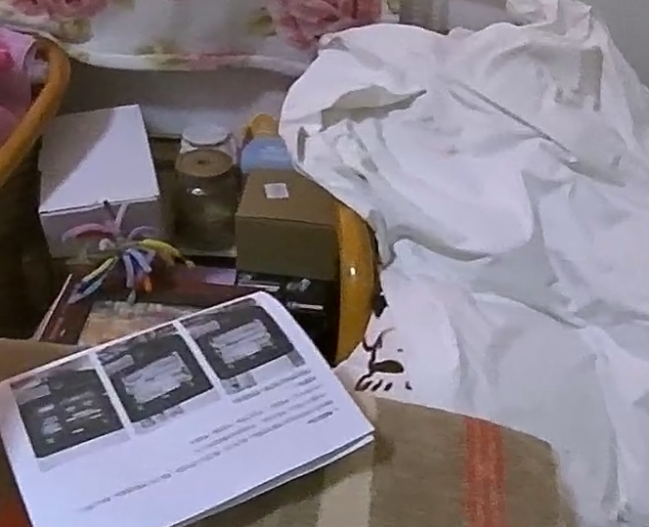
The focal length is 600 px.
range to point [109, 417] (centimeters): 36.9
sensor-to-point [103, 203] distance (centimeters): 77.6
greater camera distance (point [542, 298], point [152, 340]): point [542, 298]
